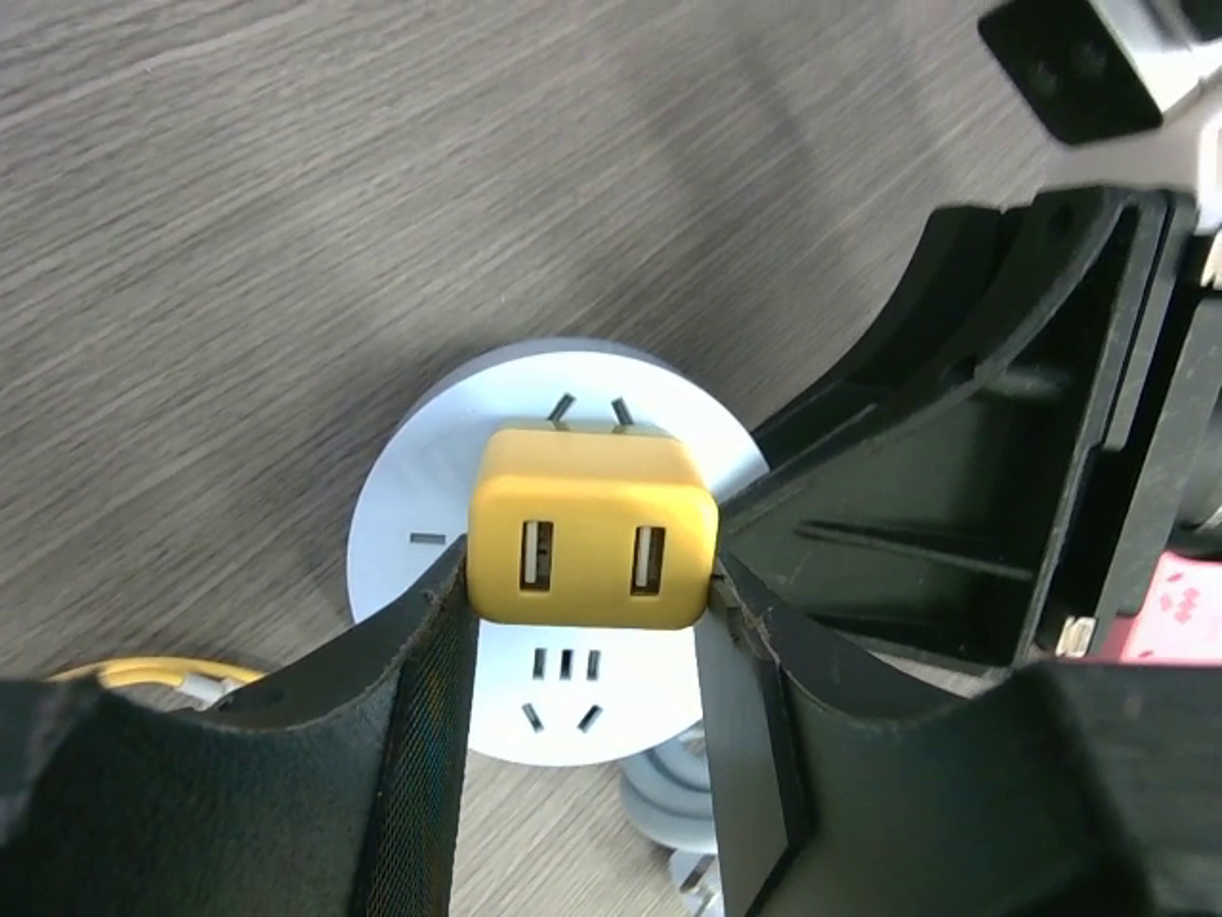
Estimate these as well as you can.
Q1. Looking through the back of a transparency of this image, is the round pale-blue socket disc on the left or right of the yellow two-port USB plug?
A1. right

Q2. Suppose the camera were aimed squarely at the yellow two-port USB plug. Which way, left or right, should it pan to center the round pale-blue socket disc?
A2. left

